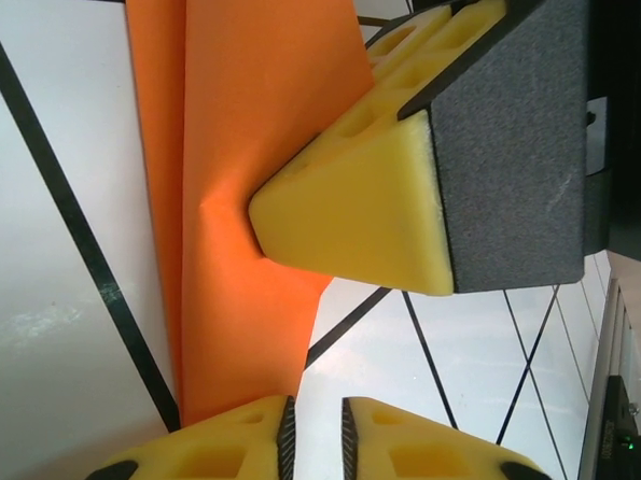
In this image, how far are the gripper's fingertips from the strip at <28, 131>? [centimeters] 8.0 centimeters
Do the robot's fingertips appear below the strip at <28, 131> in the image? yes
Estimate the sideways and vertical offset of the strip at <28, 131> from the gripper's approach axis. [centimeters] left by 5.3 centimeters, up by 5.9 centimeters
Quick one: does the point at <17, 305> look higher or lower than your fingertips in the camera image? higher
